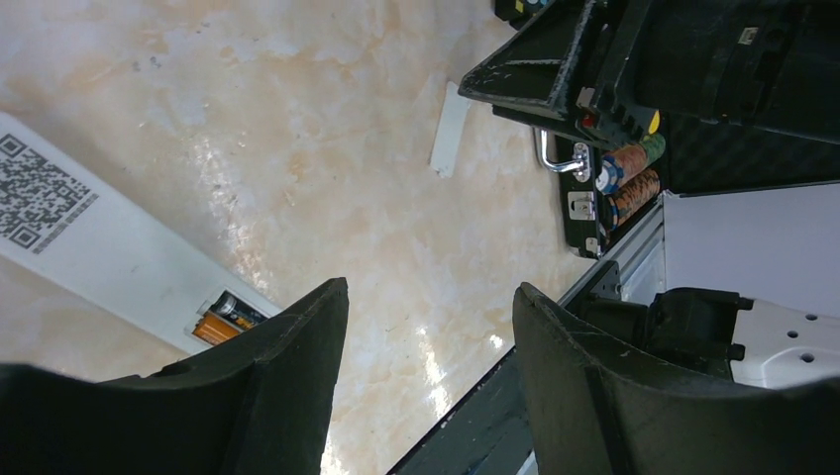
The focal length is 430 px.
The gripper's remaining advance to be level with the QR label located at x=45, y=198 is 1.4 centimeters.
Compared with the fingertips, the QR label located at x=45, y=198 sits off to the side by 12.1 centimeters to the left.
